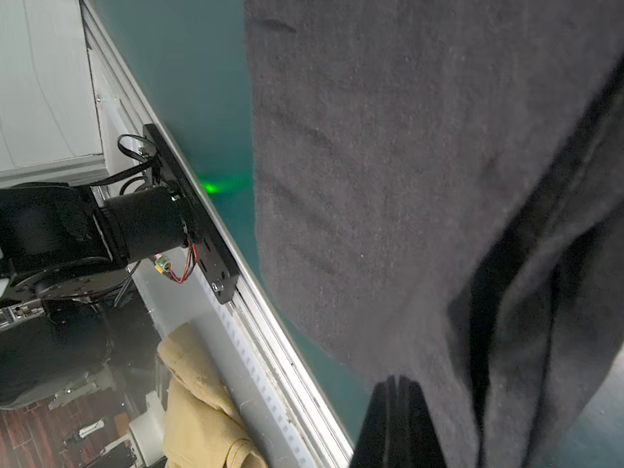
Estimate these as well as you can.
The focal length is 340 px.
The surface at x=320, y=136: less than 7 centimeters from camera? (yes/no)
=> No.
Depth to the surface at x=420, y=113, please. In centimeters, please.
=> Around 10.6 centimeters.
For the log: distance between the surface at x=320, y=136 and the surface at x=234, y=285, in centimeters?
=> Around 25.2 centimeters.
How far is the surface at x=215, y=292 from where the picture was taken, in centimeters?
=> Around 40.5 centimeters.
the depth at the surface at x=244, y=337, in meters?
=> Around 0.400 meters.
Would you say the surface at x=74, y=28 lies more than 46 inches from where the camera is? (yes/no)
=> No.
